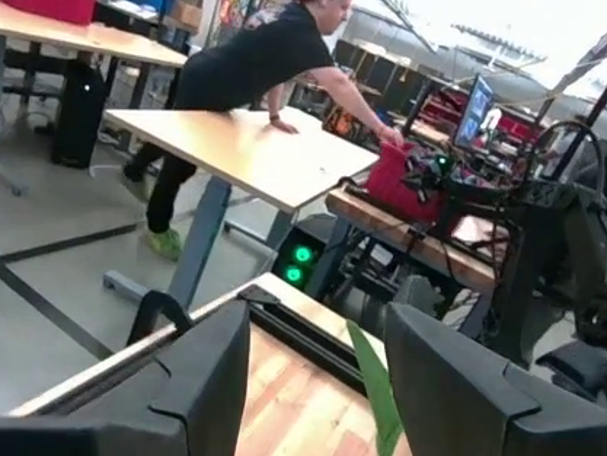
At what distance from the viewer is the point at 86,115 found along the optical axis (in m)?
3.088

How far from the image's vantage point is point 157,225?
251.7 centimetres

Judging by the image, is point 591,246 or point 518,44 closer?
point 591,246

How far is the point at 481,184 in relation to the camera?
168.9 cm

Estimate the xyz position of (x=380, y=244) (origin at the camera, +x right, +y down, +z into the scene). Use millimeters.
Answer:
(283, 61, 1769)

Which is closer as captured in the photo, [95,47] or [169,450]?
[169,450]

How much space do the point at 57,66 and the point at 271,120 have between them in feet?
5.895

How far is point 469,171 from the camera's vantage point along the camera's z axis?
1.846 m

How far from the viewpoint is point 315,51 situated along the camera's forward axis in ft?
7.238

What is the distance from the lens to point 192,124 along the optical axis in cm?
189.8

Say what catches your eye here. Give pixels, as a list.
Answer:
- green leaf (377,408)

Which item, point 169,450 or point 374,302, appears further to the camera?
point 374,302

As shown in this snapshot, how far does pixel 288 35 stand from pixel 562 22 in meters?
3.582

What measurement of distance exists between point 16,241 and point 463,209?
1.993 meters

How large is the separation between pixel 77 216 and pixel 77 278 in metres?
0.635

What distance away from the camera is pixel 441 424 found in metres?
0.078

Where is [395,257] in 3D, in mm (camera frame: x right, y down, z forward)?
(336, 109, 1762)

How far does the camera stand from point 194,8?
4735 millimetres
